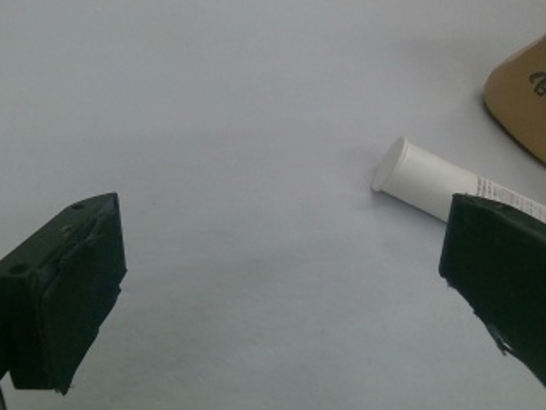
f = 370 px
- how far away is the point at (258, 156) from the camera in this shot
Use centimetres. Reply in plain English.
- The range from the camera to the point at (258, 156) is 17.7cm.
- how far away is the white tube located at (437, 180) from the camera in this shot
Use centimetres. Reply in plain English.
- The range from the camera to the white tube located at (437, 180) is 16.4cm.
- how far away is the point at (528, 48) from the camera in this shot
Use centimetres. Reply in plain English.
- The range from the camera to the point at (528, 48) is 20.9cm.
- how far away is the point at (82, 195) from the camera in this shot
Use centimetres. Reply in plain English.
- The range from the camera to the point at (82, 195) is 14.6cm.
